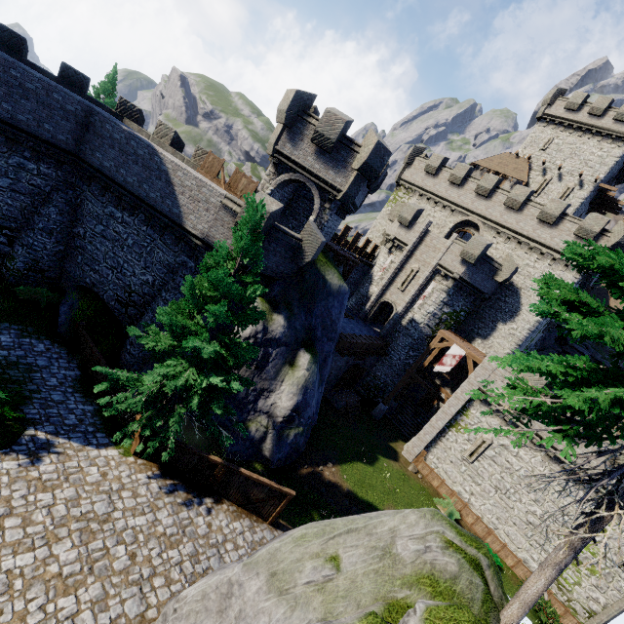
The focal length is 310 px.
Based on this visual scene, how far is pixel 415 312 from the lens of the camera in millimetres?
28641

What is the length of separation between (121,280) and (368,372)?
22.1 metres

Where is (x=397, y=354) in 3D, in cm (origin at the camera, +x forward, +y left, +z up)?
(2939, -804, -400)

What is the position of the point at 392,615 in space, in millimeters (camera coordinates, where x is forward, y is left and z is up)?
(5359, -1382, -5217)

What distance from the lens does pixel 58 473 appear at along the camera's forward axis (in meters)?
9.35

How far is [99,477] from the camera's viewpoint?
9977 mm

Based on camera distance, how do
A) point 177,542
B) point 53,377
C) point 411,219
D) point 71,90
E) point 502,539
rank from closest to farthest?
point 177,542 < point 53,377 < point 71,90 < point 502,539 < point 411,219

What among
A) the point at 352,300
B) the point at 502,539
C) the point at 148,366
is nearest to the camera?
the point at 148,366

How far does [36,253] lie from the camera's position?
17.2m

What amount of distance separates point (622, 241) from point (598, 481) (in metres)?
27.0

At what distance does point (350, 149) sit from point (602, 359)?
171ft

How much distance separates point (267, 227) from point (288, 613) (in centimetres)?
1349

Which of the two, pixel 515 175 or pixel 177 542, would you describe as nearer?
pixel 177 542

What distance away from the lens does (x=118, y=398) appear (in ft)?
32.4

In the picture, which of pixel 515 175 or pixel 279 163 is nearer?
pixel 279 163

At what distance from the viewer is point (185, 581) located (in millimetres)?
8922

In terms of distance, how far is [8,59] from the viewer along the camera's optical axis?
541 inches

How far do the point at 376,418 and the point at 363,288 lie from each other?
12.8m

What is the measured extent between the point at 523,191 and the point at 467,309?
11.3 meters

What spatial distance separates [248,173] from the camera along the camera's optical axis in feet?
230

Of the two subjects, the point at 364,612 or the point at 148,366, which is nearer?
the point at 364,612

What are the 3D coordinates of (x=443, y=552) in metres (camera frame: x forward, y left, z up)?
(6.07, -2.55, -4.68)

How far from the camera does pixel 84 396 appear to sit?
1340 cm
